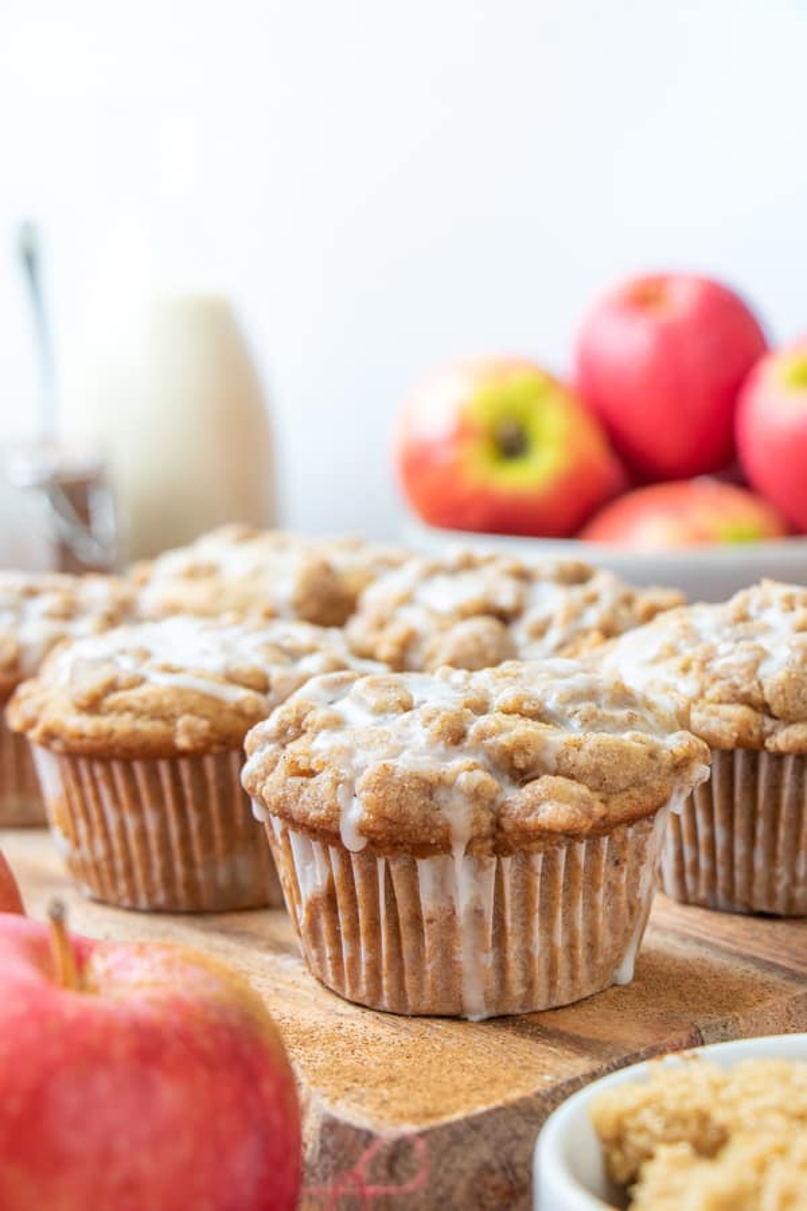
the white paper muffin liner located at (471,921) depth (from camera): 444 mm
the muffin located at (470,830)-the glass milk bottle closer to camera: the muffin
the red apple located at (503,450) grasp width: 67 mm
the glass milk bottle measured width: 82 mm
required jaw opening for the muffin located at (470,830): 73 mm
